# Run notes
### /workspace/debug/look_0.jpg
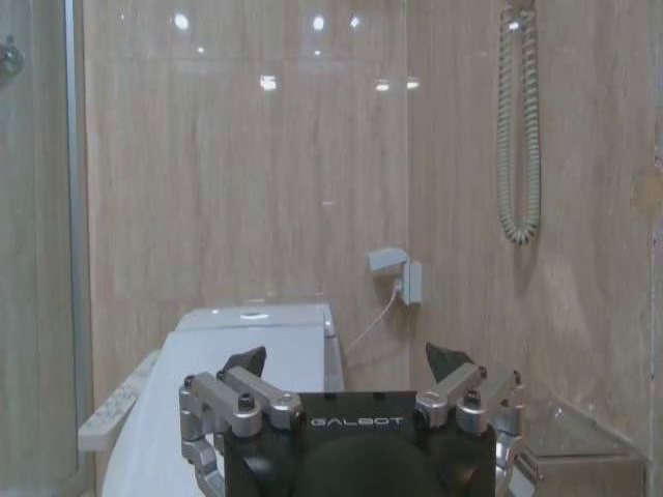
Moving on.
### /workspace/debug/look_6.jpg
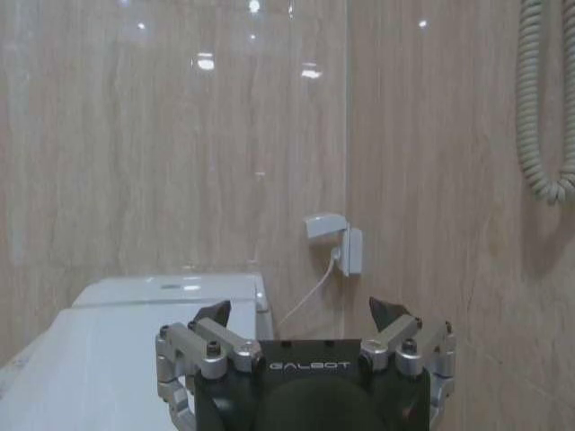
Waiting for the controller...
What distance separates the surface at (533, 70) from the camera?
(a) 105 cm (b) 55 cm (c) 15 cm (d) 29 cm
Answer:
(d)
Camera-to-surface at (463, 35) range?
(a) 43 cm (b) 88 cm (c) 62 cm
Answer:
(a)
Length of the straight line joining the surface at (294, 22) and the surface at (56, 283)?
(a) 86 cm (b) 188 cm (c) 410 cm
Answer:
(a)
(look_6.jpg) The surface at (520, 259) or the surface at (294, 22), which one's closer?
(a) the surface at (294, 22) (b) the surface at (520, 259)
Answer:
(b)
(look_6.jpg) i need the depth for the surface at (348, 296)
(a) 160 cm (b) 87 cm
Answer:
(b)
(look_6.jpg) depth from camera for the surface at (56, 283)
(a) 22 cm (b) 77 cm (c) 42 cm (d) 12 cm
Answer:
(b)
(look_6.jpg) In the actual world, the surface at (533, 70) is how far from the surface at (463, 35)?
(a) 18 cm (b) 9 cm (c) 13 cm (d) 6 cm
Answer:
(a)
